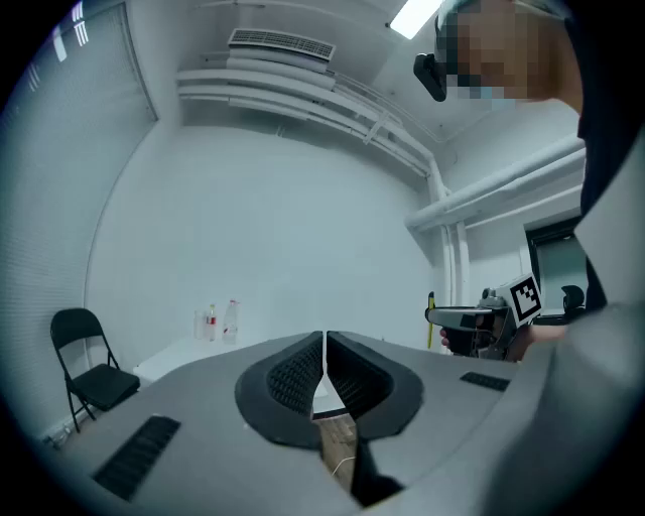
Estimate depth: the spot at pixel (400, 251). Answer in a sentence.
From where the picture was taken, the spot at pixel (400, 251) is about 157 cm away.
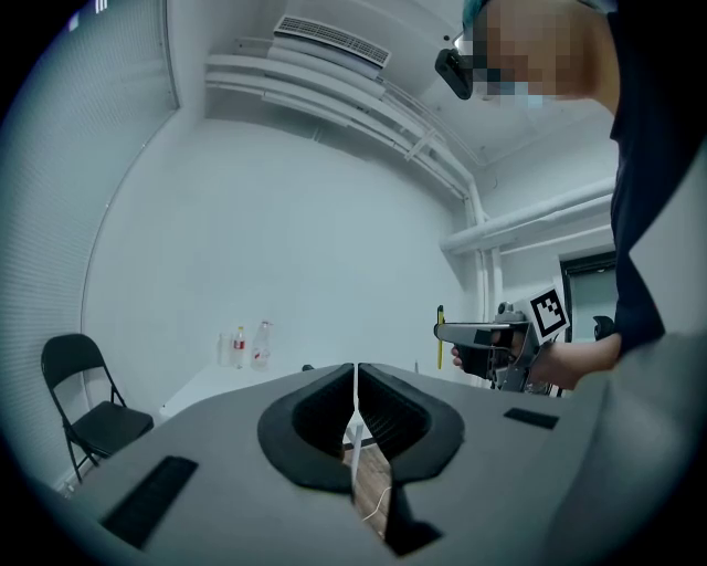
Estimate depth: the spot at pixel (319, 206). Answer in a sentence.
From where the picture was taken, the spot at pixel (319, 206) is about 121 cm away.
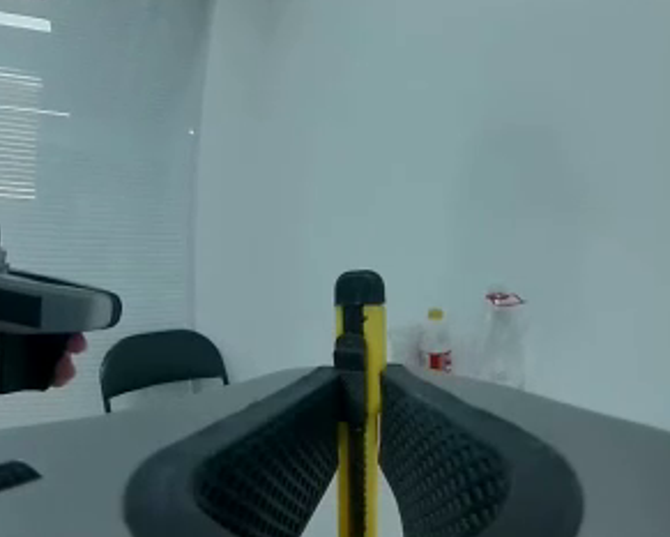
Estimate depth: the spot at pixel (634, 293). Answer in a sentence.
From where the picture was taken, the spot at pixel (634, 293) is about 41 cm away.
